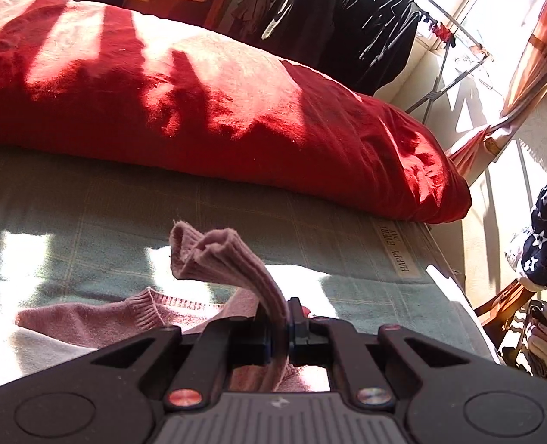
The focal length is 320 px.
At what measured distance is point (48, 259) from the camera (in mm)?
292

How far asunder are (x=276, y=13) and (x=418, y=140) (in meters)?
0.962

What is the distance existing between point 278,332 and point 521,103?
195.0cm

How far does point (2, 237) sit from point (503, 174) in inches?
77.43

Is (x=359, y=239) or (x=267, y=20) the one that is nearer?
(x=359, y=239)

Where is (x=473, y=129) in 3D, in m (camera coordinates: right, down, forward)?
(1.249, -0.587, 1.673)

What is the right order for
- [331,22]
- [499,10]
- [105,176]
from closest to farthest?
[105,176]
[331,22]
[499,10]

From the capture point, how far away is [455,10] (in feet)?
6.330

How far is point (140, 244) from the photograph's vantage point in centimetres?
36.8

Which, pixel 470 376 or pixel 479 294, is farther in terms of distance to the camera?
pixel 479 294

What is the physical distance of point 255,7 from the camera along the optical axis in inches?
54.58

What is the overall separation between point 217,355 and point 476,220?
6.140ft

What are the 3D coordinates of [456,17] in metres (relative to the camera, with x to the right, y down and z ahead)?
(1.498, -1.708, 1.936)

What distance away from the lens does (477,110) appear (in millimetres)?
1698

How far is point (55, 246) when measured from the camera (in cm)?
30.6

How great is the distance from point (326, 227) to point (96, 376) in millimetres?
519

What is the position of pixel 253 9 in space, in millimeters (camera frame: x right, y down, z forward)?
(-110, -1099, 1393)

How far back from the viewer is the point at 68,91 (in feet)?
1.157

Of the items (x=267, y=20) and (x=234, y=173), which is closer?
(x=234, y=173)

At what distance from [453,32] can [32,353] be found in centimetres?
276.0

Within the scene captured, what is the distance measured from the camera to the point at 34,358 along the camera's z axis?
20.5 cm

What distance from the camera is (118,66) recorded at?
1.341ft

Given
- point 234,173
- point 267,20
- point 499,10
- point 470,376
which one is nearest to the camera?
point 470,376
